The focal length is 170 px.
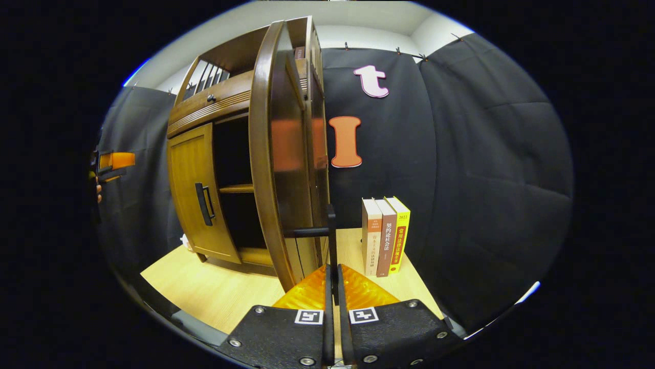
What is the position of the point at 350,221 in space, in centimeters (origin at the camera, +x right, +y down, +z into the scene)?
(13.0, 22.3, 95.9)

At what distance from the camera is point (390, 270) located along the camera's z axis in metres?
0.479

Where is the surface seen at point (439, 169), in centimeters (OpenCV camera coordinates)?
(68.4, -13.0, 83.7)

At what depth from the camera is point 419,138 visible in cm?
82.6

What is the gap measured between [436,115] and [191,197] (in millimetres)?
1326

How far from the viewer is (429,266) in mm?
870

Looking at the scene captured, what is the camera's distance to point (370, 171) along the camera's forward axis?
0.887 m

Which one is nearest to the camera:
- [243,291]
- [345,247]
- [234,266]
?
[243,291]

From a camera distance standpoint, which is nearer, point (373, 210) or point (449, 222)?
point (373, 210)

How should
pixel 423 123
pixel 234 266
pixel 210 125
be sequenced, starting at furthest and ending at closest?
pixel 423 123 → pixel 234 266 → pixel 210 125

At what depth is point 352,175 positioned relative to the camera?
0.897 meters

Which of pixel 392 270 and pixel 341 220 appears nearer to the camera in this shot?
pixel 392 270

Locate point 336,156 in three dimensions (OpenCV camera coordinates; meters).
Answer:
(0.042, -0.196, 0.868)

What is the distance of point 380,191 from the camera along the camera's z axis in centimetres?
90.8

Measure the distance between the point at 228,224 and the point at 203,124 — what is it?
1.205 ft

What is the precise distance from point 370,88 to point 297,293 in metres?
1.061

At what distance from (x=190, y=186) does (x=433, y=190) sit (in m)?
1.213

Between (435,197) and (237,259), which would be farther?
(435,197)

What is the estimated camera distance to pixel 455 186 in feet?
2.391

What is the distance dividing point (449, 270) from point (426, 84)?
1400 mm

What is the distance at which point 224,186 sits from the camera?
424 millimetres

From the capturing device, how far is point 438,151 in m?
0.818

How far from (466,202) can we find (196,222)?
4.070 ft
